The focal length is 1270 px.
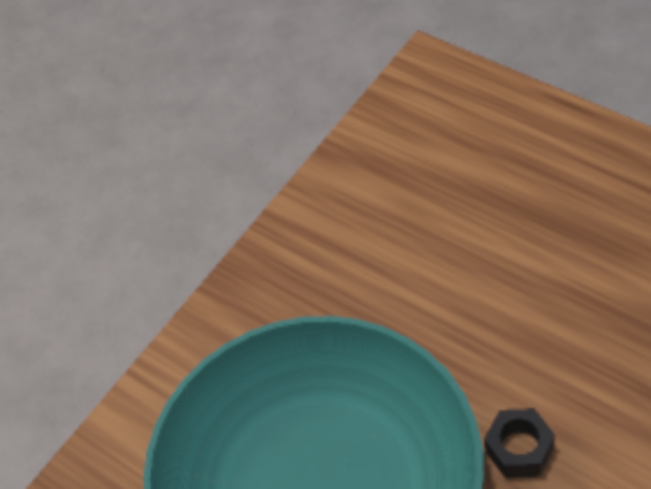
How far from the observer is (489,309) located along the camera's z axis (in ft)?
1.947

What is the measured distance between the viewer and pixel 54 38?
197.6cm

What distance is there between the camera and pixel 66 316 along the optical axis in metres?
1.676

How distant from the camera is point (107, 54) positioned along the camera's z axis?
194.1 cm

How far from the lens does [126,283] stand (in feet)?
5.555

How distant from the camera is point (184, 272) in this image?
169.2cm

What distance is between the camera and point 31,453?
156.7 centimetres
